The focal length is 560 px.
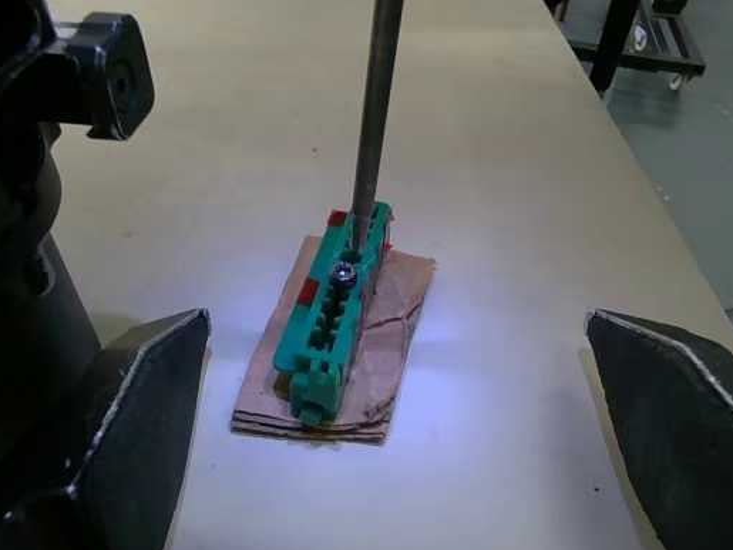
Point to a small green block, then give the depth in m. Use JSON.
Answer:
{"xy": [332, 309], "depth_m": 0.101}

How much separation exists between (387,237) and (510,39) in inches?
5.49

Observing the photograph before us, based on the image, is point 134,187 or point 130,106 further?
point 134,187

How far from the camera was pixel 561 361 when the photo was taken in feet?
0.35

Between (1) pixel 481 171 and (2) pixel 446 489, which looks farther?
(1) pixel 481 171

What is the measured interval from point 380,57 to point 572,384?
2.67 inches

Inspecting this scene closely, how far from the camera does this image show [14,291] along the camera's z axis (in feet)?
0.23

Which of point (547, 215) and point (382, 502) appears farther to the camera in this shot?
point (547, 215)

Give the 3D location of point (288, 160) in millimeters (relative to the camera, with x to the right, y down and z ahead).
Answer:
(-21, -31, 153)

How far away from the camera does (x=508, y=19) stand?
0.785 feet

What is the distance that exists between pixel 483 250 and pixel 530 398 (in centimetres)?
3.9

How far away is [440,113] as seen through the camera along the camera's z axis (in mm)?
176

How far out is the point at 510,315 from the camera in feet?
0.38

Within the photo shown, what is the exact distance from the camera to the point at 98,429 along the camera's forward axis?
0.06 metres

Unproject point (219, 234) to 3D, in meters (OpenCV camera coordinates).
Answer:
(-0.034, -0.009, 0.130)

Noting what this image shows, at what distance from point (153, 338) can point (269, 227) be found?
0.06 m

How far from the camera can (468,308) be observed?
0.12 meters

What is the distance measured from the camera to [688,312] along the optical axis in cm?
12.0
